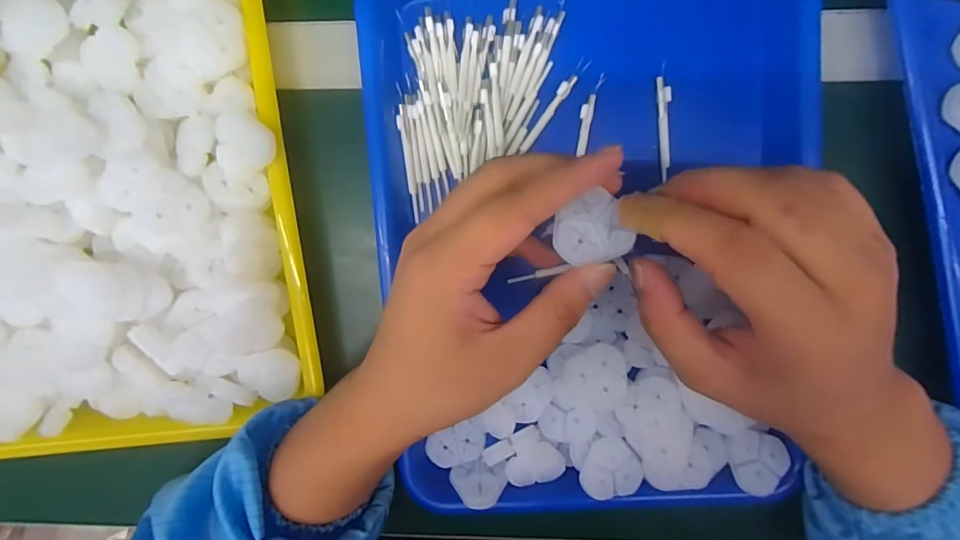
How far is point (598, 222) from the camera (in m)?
0.204
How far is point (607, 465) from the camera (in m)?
0.279
